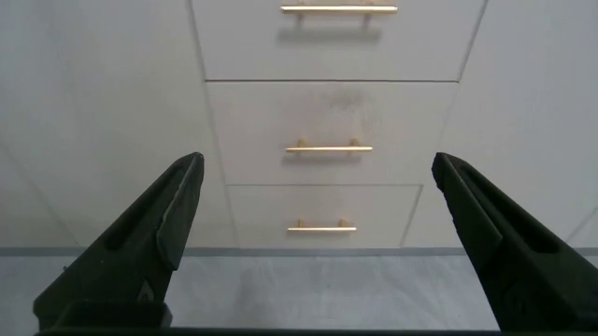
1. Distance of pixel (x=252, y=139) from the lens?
Around 537 millimetres.
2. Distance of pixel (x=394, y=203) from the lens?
Around 664 millimetres.
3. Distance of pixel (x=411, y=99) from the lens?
Around 496 millimetres.
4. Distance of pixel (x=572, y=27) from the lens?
Around 427 millimetres.
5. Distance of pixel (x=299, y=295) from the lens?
Around 710 millimetres.
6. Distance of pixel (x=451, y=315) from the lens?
Around 670 millimetres.
